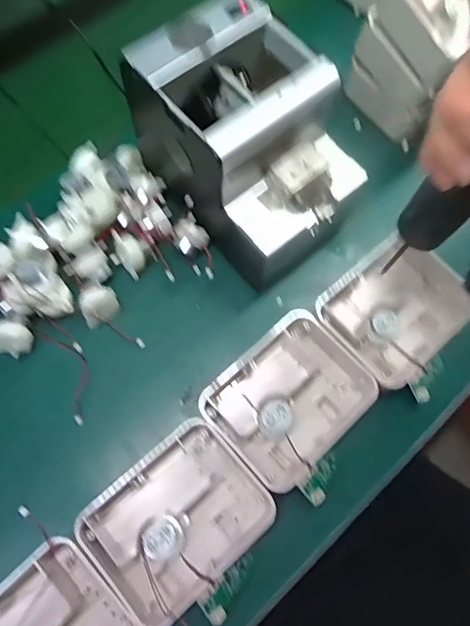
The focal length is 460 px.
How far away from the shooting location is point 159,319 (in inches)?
17.58

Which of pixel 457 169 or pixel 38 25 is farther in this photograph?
pixel 38 25

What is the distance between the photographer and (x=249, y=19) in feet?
1.217

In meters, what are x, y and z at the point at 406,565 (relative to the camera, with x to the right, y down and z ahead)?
(0.171, 0.251, 0.453)

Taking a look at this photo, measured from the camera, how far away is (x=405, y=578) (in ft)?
1.468

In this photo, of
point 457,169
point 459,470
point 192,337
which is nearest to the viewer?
point 457,169

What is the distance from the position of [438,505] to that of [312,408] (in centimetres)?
19.2

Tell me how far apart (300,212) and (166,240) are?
135 millimetres

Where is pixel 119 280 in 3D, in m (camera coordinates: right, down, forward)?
(-0.111, -0.032, 0.442)

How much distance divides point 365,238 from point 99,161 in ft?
0.921

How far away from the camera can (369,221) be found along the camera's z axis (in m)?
0.478

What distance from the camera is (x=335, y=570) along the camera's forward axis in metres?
0.453

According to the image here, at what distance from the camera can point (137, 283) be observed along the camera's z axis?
0.445m

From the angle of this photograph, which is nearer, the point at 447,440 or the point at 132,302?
the point at 132,302

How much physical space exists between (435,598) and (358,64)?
0.541 metres

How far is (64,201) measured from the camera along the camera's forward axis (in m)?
0.458

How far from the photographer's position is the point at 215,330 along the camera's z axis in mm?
463

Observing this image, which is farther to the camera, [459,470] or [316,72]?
[459,470]

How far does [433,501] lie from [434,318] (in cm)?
19.8

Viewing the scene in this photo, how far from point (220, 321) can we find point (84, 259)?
0.464 ft

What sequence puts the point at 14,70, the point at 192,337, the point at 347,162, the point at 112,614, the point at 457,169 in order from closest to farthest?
the point at 457,169, the point at 112,614, the point at 347,162, the point at 192,337, the point at 14,70

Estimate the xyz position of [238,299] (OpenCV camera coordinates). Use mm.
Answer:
(3, -13, 463)

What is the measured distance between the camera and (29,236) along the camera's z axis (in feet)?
1.339
